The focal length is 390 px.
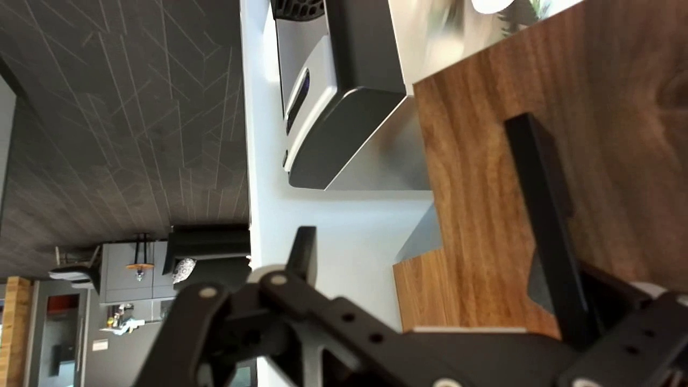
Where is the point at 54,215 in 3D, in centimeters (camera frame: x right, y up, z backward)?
(-317.1, -21.9, -427.8)

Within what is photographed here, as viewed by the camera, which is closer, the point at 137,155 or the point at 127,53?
the point at 127,53

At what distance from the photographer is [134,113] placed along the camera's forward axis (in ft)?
8.883

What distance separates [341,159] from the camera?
69.4 cm

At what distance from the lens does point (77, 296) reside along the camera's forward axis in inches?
262.24

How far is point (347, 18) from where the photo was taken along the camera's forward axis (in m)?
0.522

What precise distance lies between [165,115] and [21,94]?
2.590 ft

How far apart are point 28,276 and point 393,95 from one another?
27.156 ft

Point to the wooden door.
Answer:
(473,161)

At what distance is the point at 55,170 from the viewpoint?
131.52 inches

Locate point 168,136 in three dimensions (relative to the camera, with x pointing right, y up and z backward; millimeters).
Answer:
(-1382, 457, -3060)

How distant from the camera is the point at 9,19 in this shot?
1.853m

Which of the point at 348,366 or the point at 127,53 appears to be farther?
the point at 127,53

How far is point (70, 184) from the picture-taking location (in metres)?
3.625

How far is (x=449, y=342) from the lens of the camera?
92mm

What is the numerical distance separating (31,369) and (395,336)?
8444mm

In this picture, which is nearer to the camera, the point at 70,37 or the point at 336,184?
the point at 336,184

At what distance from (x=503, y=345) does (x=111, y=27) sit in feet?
7.903
